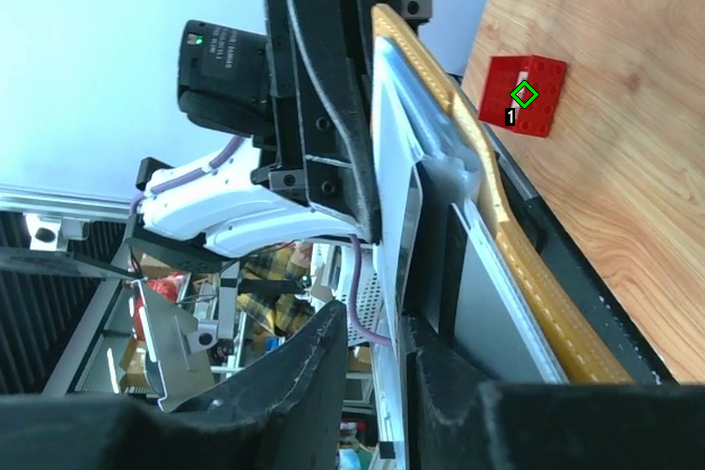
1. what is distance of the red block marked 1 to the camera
15.9 inches, roughly.
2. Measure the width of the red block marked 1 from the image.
It measures about 2.5 inches.
